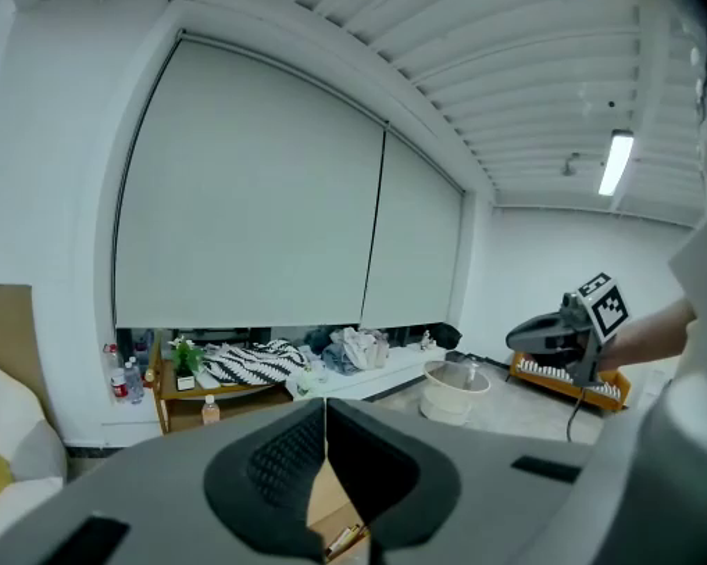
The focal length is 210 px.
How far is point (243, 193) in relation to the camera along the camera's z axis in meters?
1.082

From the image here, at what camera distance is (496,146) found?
213.3cm

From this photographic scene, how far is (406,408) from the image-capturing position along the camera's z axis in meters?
1.868

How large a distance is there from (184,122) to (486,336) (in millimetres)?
4657

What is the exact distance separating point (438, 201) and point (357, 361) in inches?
83.45

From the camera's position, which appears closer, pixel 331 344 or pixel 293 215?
pixel 293 215

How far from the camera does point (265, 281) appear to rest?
1.246 m

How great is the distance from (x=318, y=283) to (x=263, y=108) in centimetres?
124.7

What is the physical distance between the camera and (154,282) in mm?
819

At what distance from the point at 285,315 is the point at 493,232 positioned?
12.892 feet

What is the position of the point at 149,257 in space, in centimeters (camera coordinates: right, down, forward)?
(-103.6, -15.0, 79.0)

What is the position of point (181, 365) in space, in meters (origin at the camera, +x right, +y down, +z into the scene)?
(-0.652, 0.316, 0.610)

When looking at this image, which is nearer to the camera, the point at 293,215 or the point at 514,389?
the point at 293,215

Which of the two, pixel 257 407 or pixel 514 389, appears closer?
pixel 257 407

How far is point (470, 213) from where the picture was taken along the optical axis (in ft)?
9.623

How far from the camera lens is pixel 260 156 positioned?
1110 mm

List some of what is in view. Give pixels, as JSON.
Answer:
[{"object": "ceiling lamp", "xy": [614, 163]}]

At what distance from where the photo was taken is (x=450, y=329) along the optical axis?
2.790 m
